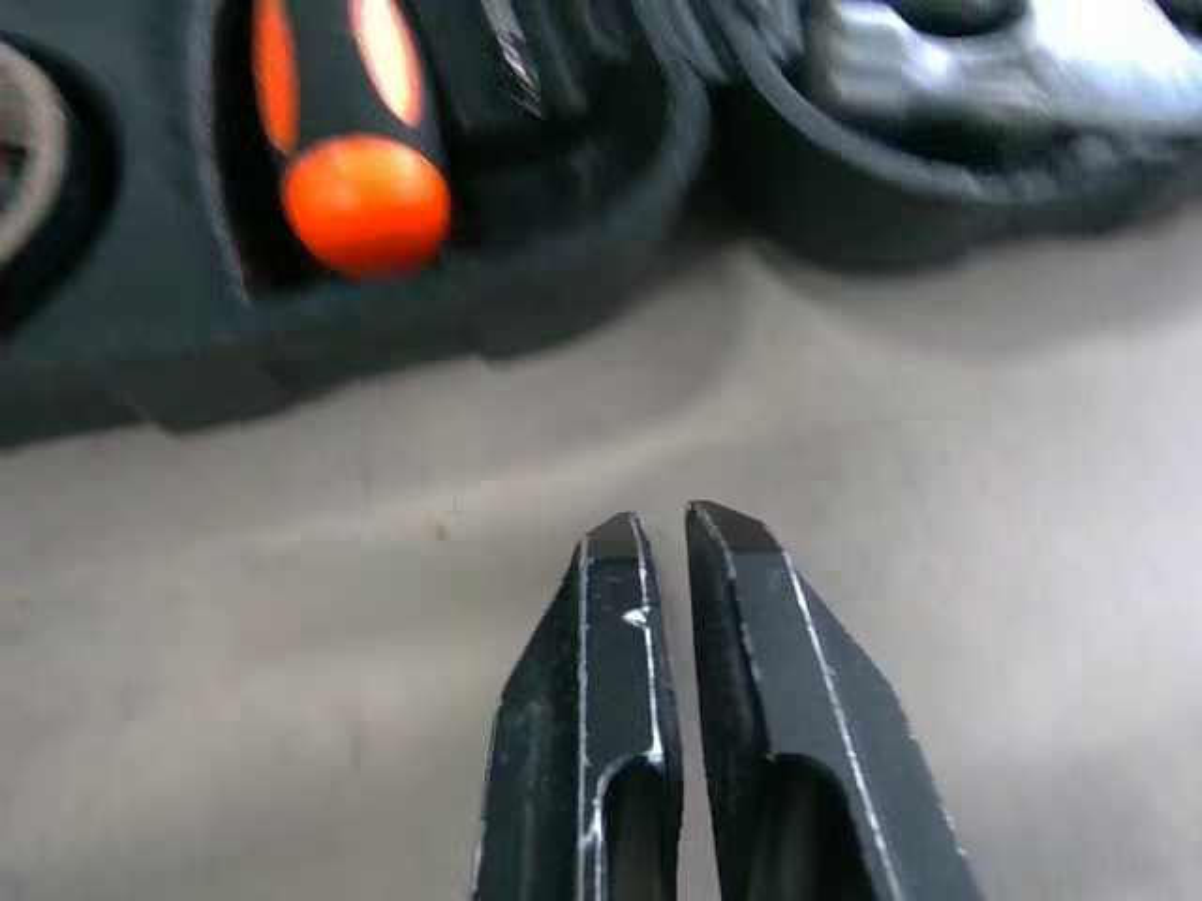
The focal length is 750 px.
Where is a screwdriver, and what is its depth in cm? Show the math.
Position in the image: (344, 98)
Edges: (272, 147), (437, 117)
Apparent size = sqrt((437 - 272)**2 + (147 - 117)**2) = 168 px
Actual size ~ 2.3 cm
Depth = focal length * actual size / apparent size = 750 * 2.3 / 168 = 10.3 cm
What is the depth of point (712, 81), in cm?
10.6
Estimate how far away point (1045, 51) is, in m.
0.11
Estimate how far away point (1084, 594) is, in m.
0.10
